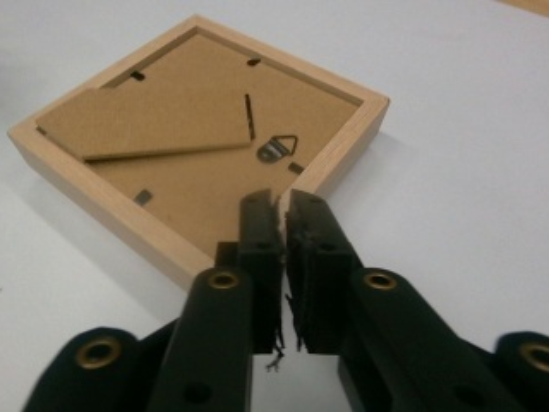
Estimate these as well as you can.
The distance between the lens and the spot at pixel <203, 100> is 165 mm.
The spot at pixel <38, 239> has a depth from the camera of 153 mm.
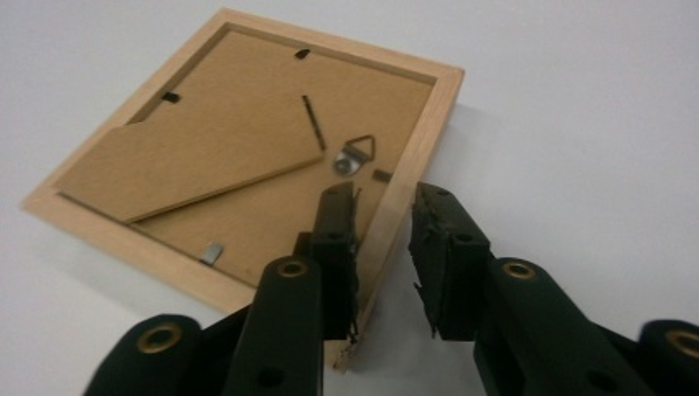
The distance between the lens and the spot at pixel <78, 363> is 123 mm.
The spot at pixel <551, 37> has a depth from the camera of 199 mm.
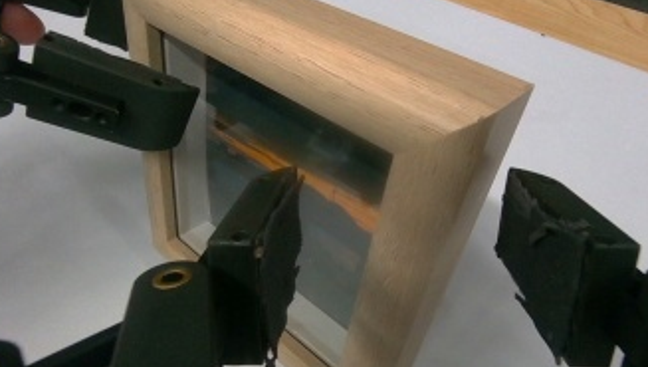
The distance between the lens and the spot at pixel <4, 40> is 109 mm.
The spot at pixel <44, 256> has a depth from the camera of 218 mm.
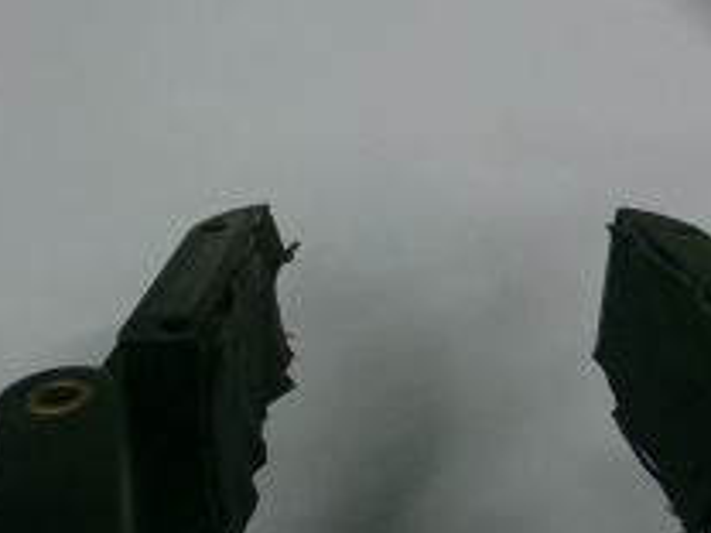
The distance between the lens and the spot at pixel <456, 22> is 183 mm.
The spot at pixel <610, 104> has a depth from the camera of 170 mm.
